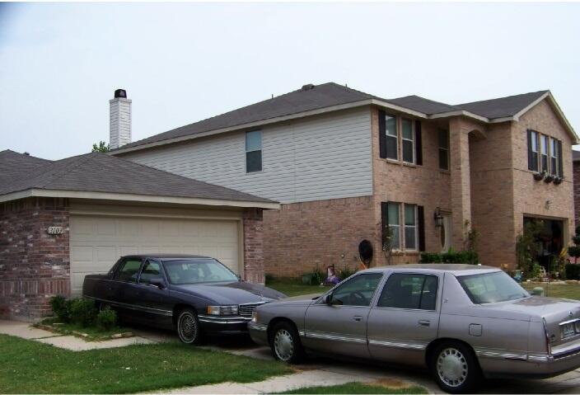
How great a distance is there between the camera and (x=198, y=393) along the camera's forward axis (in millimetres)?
7828

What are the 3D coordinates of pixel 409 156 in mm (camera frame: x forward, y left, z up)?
(22766, -3998, 1383)

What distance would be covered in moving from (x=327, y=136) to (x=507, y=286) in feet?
45.9

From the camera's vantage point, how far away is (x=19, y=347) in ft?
35.0

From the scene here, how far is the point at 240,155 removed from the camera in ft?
81.4

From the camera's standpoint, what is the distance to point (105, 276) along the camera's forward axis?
1308 cm

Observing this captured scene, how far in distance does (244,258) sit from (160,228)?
96.5 inches

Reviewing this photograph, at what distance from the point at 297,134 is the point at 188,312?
12.8m

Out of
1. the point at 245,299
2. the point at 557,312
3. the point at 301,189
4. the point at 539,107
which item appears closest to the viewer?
the point at 557,312

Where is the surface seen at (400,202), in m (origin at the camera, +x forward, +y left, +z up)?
(22.02, -3.60, -0.16)

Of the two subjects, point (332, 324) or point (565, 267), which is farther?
point (565, 267)

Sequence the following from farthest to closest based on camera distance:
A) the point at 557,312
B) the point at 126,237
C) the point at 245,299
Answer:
the point at 126,237 → the point at 245,299 → the point at 557,312

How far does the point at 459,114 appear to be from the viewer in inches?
894

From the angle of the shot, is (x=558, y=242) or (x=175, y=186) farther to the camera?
(x=558, y=242)

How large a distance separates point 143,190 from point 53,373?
21.5ft

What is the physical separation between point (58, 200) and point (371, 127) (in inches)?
410

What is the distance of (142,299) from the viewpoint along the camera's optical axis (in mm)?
11961

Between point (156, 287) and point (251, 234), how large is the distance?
18.9ft

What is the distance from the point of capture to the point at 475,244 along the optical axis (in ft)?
75.6

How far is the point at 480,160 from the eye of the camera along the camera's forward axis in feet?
82.7

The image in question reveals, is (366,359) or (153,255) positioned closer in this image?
(366,359)

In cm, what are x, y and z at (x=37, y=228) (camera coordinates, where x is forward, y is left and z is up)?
(1355, 505, -61)

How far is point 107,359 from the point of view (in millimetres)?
9555
